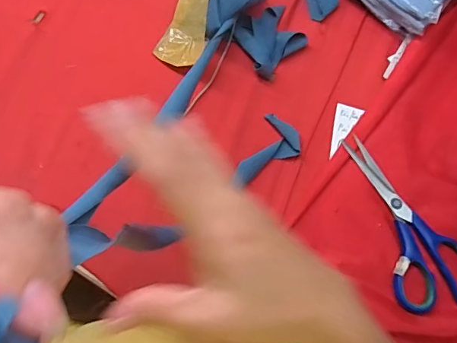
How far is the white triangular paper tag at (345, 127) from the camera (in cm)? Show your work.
Opposite edges: (346, 104), (330, 158)
Physical span ~ 6.1 cm
Apparent span = sqrt((346 - 330)**2 + (158 - 104)**2) = 56 px
Focal length ~ 430 px
Depth = focal length * physical span / apparent span = 430 * 6.1 / 56 = 46.8 cm
